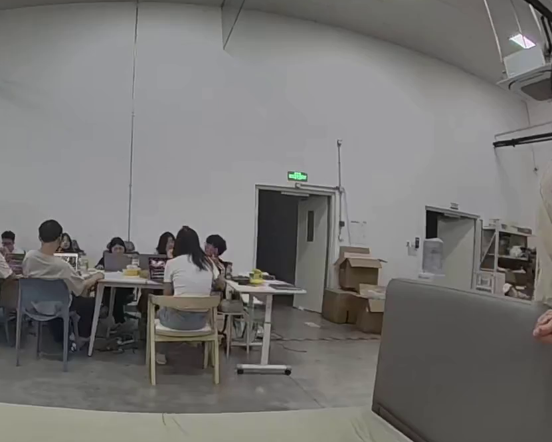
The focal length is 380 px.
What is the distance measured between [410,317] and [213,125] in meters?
4.58

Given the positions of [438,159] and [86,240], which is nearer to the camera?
[86,240]

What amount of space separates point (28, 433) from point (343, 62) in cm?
627.2

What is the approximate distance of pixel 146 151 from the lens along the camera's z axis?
4.89 m

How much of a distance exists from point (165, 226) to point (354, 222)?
9.494ft

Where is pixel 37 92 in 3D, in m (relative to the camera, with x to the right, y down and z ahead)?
(-3.108, -1.932, 4.348)

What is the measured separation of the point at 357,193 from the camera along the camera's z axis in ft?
19.56

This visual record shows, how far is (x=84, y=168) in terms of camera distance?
4.60 metres

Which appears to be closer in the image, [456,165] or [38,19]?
[38,19]

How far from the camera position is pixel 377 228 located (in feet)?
19.90

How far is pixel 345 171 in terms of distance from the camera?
19.371 ft

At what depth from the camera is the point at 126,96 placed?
4.78m

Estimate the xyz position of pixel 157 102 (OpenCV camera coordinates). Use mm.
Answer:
(-1535, -1684, 4934)

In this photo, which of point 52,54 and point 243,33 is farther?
point 243,33

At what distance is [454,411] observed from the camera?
87.5 centimetres

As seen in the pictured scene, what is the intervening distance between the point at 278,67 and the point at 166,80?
1681 mm

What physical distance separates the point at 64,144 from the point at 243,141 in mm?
2489

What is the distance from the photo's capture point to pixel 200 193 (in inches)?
202.48

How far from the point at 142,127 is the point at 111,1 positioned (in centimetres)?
207.8

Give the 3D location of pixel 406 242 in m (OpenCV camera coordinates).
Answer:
(2.179, 0.285, 6.203)

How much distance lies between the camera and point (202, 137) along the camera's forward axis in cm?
514.6
